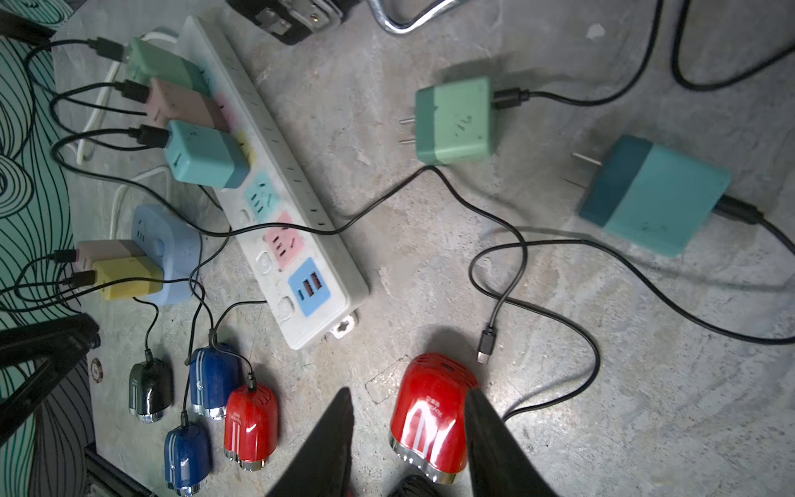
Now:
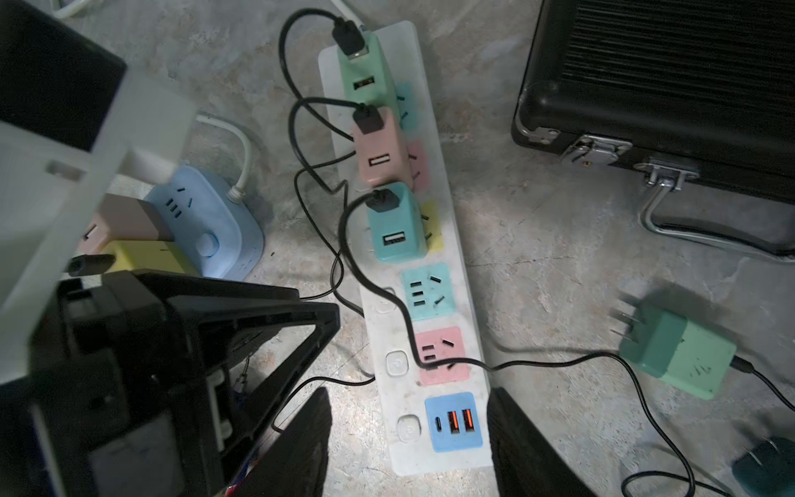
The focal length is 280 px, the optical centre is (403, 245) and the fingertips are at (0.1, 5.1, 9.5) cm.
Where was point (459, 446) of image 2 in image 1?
[318, 304]
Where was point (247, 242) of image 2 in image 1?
[180, 235]
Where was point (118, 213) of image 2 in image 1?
[98, 246]
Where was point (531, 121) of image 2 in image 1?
[244, 13]
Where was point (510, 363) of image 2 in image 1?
[351, 222]
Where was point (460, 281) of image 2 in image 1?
[274, 175]
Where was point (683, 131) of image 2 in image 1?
out of view
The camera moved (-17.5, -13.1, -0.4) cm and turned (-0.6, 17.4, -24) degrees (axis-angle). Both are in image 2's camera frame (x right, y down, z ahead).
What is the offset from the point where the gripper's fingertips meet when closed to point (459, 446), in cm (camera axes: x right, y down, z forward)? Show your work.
In image 1: (318, 304)
Lens distortion: small
Corrected for the turn = (318, 304) rotated by (0.6, -17.4, 24) degrees = (195, 245)
Shift in x = 195 - 459 = -264 px
Pixels from centre = 195 - 403 = -208 px
Depth = (focal length * move right - pixels from centre * move ahead) / shift = (280 * (-17.5) - (-208) * (-0.4)) / (-264) = (-4900 - 83.2) / (-264) = -4983.2 / (-264) = 18.9 cm
Right of the camera ~ 3.8 cm
Down from the camera ~ 12.7 cm
Offset = (right, down, depth) - fingertips = (3.8, 12.7, 18.9) - (0.1, 5.1, 9.5) = (3.7, 7.6, 9.4) cm
Would closing now pinch that exact spot? no
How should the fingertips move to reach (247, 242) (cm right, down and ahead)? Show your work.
In image 1: (180, 235)
Lens distortion: small
Corrected for the turn = (180, 235) rotated by (0.6, -17.4, 24) degrees = (29, 82)
Shift in x = 29 - 247 = -218 px
Pixels from centre = 29 - 403 = -374 px
Depth = (focal length * move right - pixels from centre * move ahead) / shift = (280 * (-17.5) - (-374) * (-0.4)) / (-218) = (-4900 - 149.6) / (-218) = -5049.6 / (-218) = 23.2 cm
Right of the camera = (x - centre x) * depth / focal length = (247 - 403) * 23.2 / 280 = -12.9 cm
Down from the camera = (y - centre y) * depth / focal length = (242 - 245) * 23.2 / 280 = -0.2 cm
Offset = (right, down, depth) - fingertips = (-12.9, -0.2, 23.2) - (0.1, 5.1, 9.5) = (-13.0, -5.3, 13.7) cm
Would closing now pinch that exact spot? no
